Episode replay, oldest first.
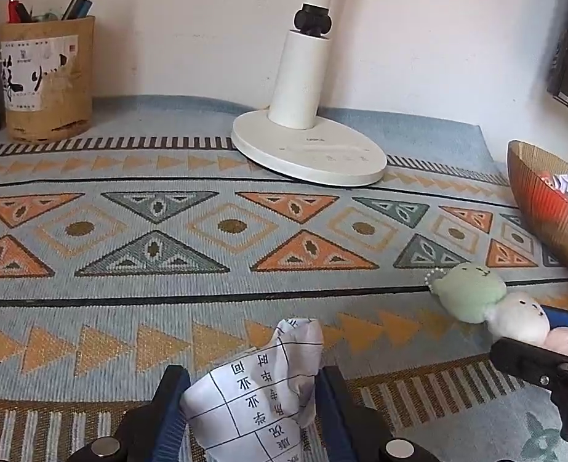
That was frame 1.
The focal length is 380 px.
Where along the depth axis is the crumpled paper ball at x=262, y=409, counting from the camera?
3.7 inches

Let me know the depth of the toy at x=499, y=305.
7.3 inches

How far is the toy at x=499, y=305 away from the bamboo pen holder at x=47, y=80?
15.2 inches

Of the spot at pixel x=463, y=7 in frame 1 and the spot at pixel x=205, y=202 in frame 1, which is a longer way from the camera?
The spot at pixel x=463, y=7 in frame 1

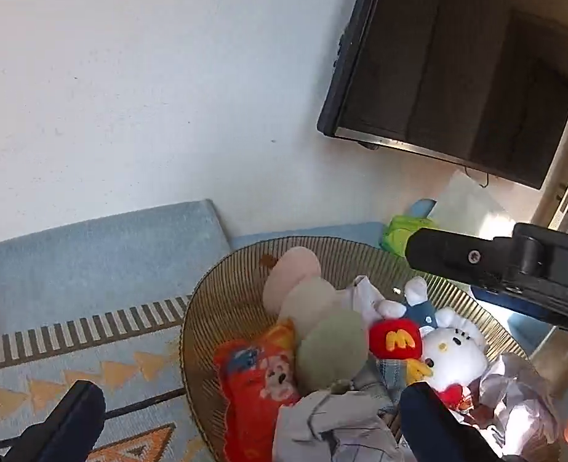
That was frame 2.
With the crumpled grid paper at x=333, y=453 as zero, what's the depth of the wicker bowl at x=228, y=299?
3.4 inches

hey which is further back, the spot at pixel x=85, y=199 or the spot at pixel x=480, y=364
The spot at pixel x=85, y=199

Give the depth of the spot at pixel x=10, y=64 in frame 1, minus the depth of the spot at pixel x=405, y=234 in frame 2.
-9.1 inches

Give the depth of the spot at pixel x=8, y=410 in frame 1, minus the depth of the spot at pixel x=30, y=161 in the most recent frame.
-5.1 inches

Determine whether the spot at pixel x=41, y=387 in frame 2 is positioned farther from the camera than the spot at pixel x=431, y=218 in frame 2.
No

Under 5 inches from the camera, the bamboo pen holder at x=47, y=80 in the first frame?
No

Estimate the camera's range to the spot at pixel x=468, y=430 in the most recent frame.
3.1 inches

